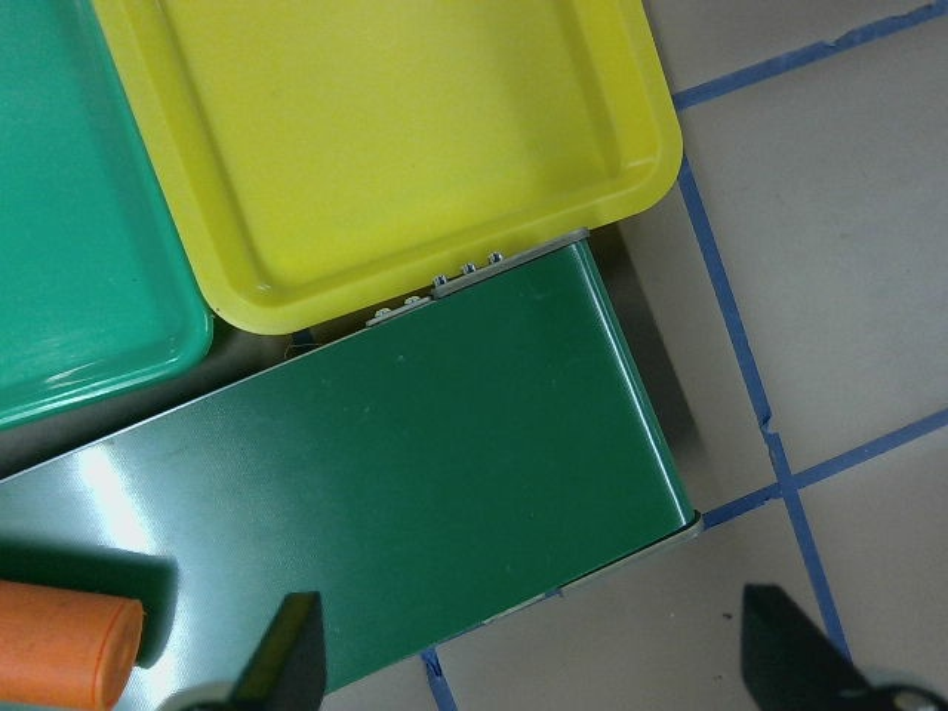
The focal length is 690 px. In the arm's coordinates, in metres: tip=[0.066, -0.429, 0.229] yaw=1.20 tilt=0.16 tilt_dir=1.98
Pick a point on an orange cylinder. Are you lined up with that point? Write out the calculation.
Orange cylinder: at (67, 643)
Spot straight below the gripper: (463, 480)
Gap right in the image ~ -0.171 m
Gap up in the image ~ -0.059 m
Image right, in the arm's axes = (cos(yaw), sin(yaw)) = (cos(1.20), sin(1.20)) = (0.362, 0.932)
Image up, in the arm's axes = (-sin(yaw), cos(yaw)) = (-0.932, 0.362)
Move = gap right * image right + gap up * image up = -0.171 * (0.362, 0.932) + (-0.059) * (-0.932, 0.362) = (-0.007, -0.181) m
New position = tip + move = (0.066, -0.429) + (-0.007, -0.181) = (0.059, -0.610) m
Distance to move = sqrt((-0.007)**2 + (-0.181)**2) = 0.181 m
Lined up (within 0.02 m)? 0.181 >= 0.02, so no
